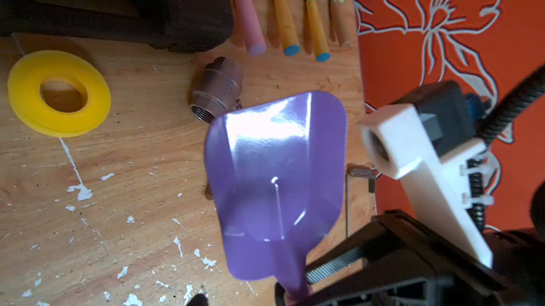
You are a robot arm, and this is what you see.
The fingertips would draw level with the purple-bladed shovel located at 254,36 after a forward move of 28.4 centimetres.
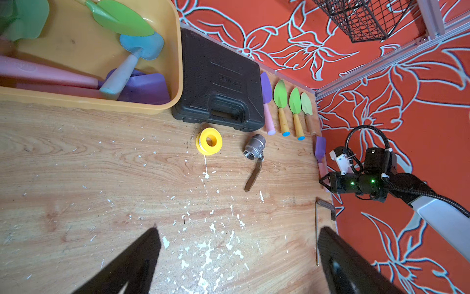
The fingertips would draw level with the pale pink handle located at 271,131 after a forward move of 39.4 centimetres.
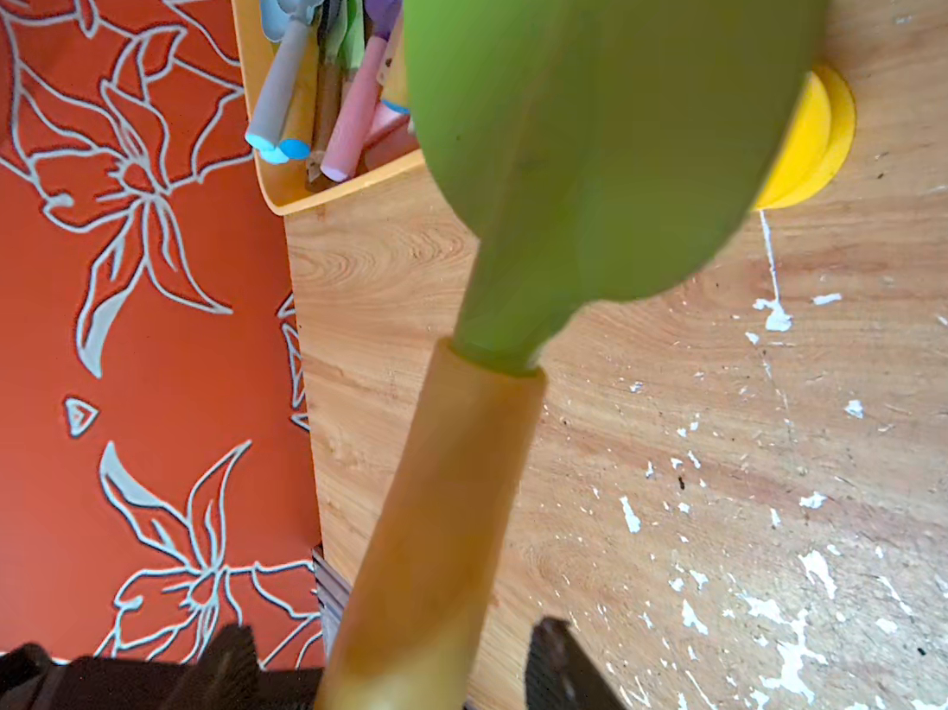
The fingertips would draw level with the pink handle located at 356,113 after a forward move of 38.3 centimetres.
